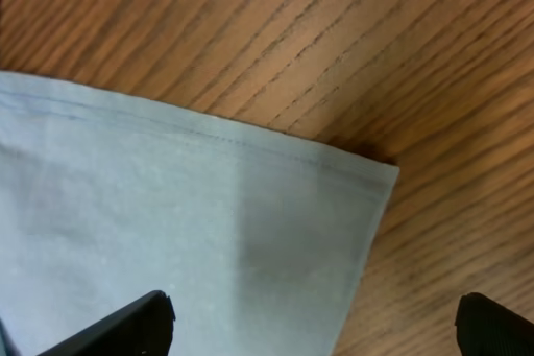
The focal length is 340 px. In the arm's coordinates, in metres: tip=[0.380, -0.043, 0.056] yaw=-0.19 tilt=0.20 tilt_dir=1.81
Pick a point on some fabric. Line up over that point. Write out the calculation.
Fabric: pixel (151, 196)
Going straight down, the gripper lands at: (326, 228)
Gap right in the image ≈ -0.084 m
Gap up in the image ≈ 0.012 m
Image right, in the arm's axes = (cos(yaw), sin(yaw)) = (cos(-0.19), sin(-0.19)) = (0.982, -0.189)
Image up, in the arm's axes = (-sin(yaw), cos(yaw)) = (0.189, 0.982)
Move = gap right × image right + gap up × image up = -0.084 × (0.982, -0.189) + 0.012 × (0.189, 0.982) = (-0.080, 0.028) m
Target = tip + move = (0.380, -0.043) + (-0.080, 0.028) = (0.300, -0.015) m
Distance to move = √((-0.080)² + 0.028²) = 0.085 m
Lined up before the move (within 0.02 m)? 0.085 ≥ 0.02, so no
